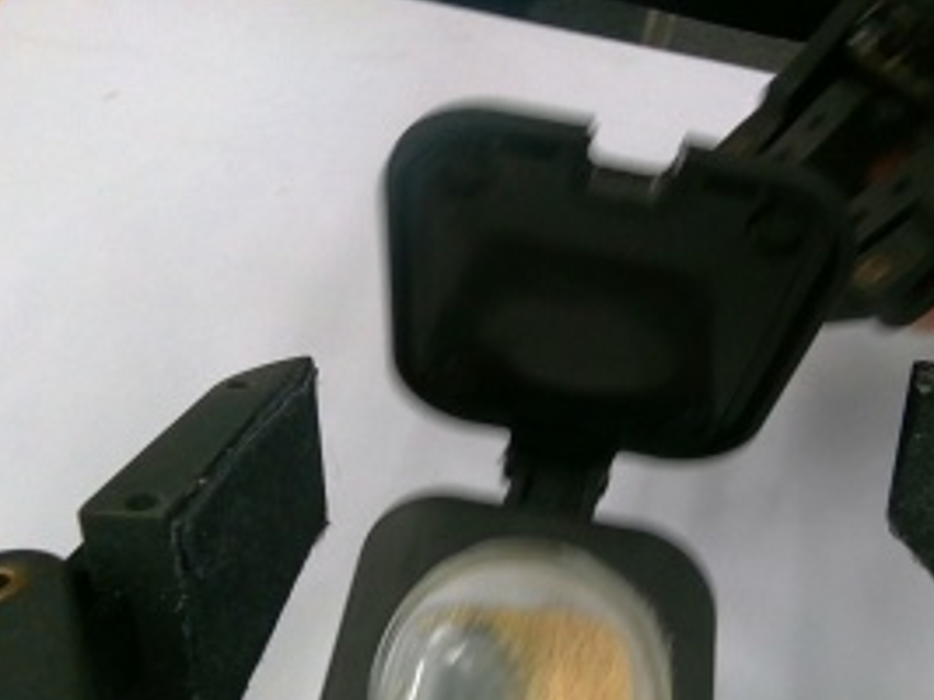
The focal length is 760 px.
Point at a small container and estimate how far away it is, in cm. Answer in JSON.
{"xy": [519, 698], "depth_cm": 21.9}
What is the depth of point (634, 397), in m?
0.146
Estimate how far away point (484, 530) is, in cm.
16.0
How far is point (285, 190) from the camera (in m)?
0.306
